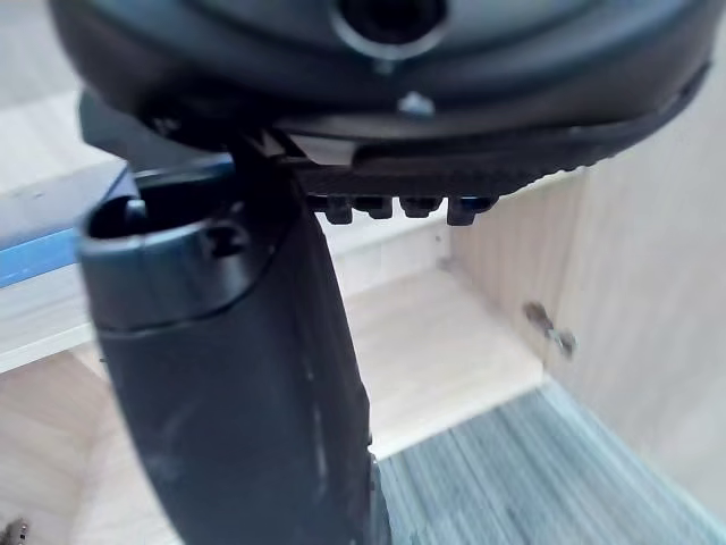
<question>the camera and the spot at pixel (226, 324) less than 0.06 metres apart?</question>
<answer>Yes</answer>
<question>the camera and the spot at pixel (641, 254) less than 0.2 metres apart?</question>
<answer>No</answer>
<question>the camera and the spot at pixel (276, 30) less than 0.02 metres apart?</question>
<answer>No</answer>
